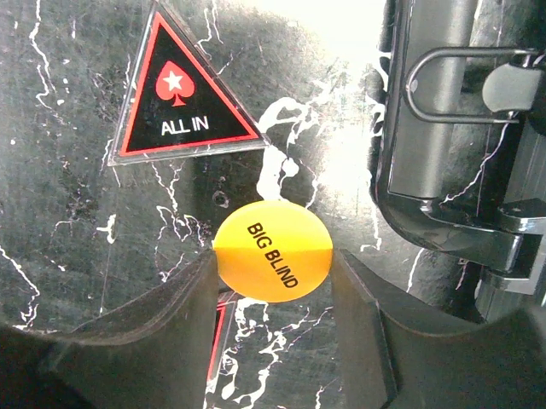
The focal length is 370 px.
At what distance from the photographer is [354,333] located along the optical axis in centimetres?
9.7

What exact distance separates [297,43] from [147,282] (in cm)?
13.7

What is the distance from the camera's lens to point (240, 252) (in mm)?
146

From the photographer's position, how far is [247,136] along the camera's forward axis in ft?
0.52

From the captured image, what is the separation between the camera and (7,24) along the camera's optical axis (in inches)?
5.61

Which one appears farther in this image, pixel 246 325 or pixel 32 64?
pixel 246 325

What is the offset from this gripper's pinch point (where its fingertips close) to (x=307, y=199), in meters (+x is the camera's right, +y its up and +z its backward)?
(0.015, 0.023, -0.028)

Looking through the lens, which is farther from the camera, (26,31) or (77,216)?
(77,216)

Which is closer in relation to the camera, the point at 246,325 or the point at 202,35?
the point at 202,35

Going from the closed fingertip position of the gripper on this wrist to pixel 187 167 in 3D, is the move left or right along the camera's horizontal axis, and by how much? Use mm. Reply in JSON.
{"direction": "left", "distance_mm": 40}

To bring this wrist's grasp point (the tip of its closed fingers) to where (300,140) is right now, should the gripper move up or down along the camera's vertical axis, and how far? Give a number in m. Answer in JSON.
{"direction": "up", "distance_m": 0.049}

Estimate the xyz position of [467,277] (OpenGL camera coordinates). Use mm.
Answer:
(107, -40, -199)

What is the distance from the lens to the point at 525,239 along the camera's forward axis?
0.14 metres

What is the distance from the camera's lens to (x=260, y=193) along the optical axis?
0.17 metres

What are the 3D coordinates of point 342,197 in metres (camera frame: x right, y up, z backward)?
(0.033, 0.003, -0.177)

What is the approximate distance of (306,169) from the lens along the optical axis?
0.560ft

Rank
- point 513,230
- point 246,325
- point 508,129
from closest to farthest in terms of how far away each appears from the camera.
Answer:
point 513,230
point 508,129
point 246,325

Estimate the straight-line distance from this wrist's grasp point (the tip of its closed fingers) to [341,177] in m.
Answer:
0.05

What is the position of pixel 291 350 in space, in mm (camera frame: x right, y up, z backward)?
(11, -87, -218)

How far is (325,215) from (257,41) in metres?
0.08

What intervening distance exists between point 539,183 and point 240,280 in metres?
0.13

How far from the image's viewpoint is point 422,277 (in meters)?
0.20

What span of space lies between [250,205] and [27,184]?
10.8 centimetres

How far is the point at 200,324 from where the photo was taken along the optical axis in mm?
106

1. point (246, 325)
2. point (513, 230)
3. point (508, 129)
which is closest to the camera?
point (513, 230)

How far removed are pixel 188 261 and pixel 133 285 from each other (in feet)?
0.11

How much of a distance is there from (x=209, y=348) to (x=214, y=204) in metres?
0.07
